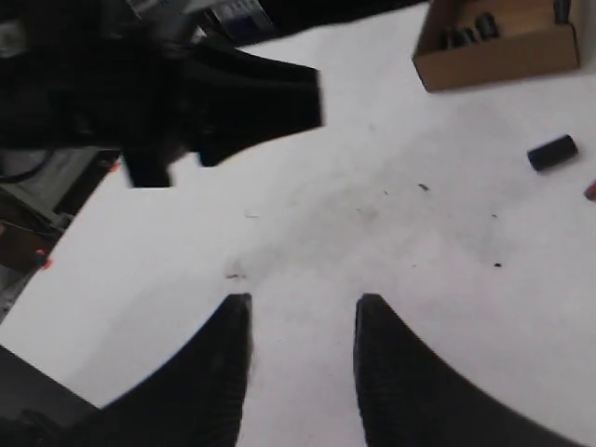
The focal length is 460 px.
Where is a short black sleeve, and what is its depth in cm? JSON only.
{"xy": [551, 152], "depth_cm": 38.6}
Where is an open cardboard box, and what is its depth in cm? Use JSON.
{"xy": [498, 42], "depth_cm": 45.0}
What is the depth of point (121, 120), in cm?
24.7
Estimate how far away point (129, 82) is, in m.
0.241
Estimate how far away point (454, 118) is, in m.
0.494
